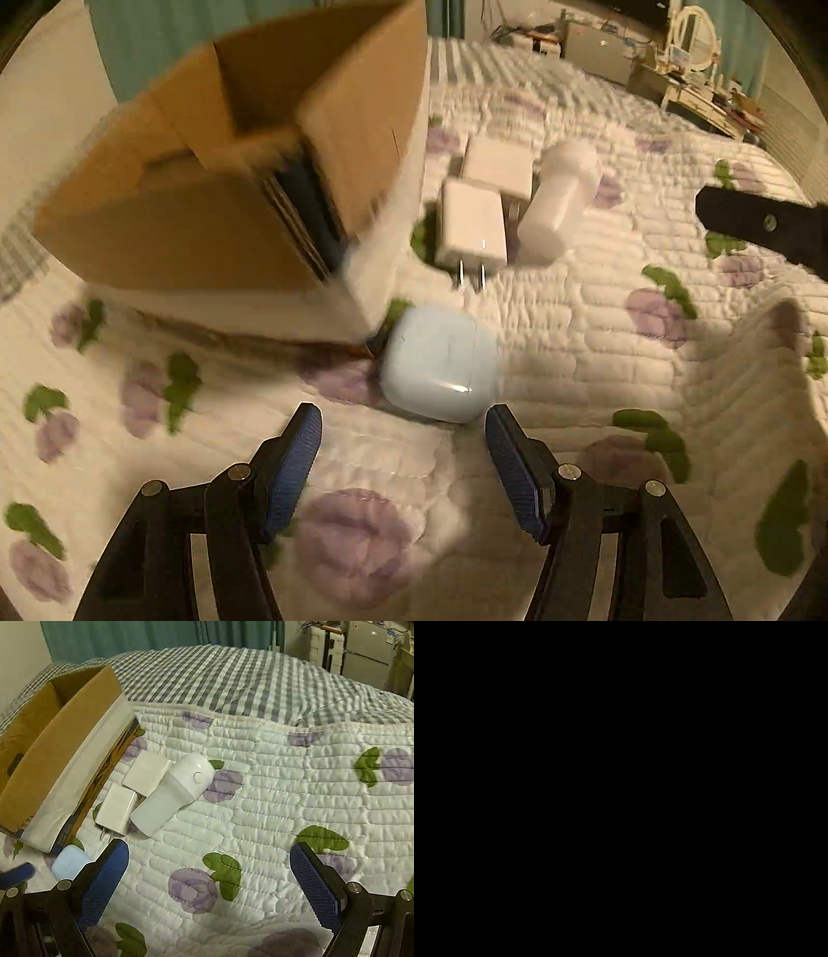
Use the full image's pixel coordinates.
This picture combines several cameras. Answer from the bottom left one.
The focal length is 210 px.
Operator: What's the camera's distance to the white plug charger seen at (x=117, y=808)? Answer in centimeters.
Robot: The depth is 22.5 centimeters.
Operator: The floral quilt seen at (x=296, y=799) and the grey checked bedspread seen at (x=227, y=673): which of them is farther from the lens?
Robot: The grey checked bedspread is further away.
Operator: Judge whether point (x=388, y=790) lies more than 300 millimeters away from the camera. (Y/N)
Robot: N
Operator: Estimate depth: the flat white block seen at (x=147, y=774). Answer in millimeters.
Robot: I'd estimate 238 millimeters.
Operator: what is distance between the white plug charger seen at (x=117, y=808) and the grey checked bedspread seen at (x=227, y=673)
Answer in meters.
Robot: My estimate is 0.285 meters.
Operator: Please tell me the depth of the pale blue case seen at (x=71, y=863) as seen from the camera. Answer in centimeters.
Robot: Close to 18.1 centimeters.
